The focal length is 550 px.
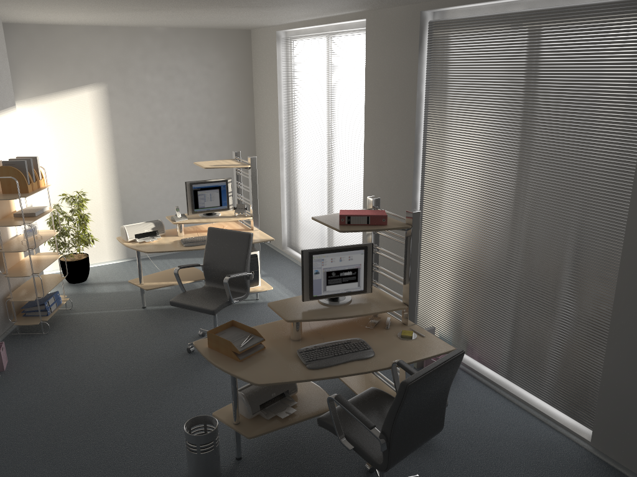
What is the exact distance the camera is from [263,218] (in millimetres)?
8165

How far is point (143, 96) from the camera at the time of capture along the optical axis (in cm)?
707

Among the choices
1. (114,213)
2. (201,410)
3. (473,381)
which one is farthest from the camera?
(114,213)

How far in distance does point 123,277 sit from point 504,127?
16.1 feet

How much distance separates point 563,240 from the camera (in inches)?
148

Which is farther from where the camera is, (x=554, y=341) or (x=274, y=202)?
(x=274, y=202)

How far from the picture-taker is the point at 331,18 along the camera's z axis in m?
5.74

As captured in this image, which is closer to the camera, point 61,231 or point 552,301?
point 552,301

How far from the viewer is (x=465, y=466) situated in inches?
141

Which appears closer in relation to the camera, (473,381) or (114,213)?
(473,381)

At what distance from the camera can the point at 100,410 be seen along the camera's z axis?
4203mm

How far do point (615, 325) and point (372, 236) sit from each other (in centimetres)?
170

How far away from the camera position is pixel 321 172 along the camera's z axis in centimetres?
657

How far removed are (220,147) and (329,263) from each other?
175 inches

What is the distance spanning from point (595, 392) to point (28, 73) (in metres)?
6.57

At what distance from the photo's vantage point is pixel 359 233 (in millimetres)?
6049

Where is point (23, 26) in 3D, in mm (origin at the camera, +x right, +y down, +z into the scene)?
(-3338, -2407, 6251)

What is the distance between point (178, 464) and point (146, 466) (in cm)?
21

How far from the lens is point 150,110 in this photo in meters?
7.16

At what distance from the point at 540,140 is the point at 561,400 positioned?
6.12 ft

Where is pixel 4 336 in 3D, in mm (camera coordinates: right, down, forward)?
(-3052, 953, 5365)

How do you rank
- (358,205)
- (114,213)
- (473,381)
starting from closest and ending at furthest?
(473,381) < (358,205) < (114,213)

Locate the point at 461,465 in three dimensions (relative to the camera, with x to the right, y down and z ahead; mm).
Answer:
(935, 1482, 3596)
